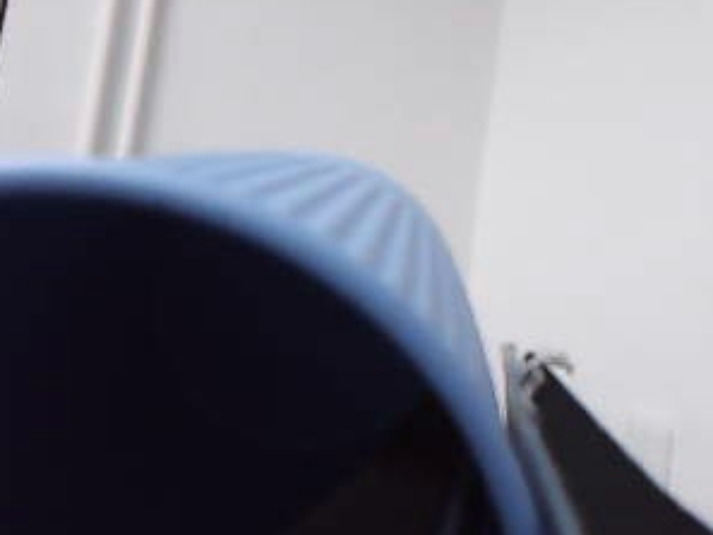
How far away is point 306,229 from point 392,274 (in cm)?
1.1

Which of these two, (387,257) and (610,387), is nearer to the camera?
(387,257)

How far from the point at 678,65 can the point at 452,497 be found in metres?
1.252

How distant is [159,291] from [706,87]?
1.134 metres

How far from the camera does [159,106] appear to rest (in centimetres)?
139.7

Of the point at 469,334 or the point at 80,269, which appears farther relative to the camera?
the point at 80,269

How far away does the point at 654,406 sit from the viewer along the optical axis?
122.9 centimetres

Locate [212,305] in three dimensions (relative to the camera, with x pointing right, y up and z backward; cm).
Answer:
(-2.5, -0.7, -19.7)

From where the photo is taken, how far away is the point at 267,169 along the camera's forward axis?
0.146 meters

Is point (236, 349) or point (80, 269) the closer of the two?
point (80, 269)

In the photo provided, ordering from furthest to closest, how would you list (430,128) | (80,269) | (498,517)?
1. (430,128)
2. (80,269)
3. (498,517)

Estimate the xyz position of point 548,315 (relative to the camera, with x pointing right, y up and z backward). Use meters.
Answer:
(0.254, -0.065, -1.428)

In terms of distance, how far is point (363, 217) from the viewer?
0.136 metres

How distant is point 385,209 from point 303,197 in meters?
0.033

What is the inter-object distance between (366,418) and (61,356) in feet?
0.193

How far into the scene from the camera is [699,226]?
119.9 cm

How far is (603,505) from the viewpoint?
9.4 cm

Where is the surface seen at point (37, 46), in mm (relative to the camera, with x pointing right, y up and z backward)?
(-444, 313, -1583)

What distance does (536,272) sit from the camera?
57.65 inches

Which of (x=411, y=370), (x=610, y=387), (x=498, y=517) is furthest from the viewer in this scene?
(x=610, y=387)

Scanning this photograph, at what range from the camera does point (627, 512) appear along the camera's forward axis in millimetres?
93

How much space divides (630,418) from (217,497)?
1.127 metres

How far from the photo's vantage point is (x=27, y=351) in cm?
16.4
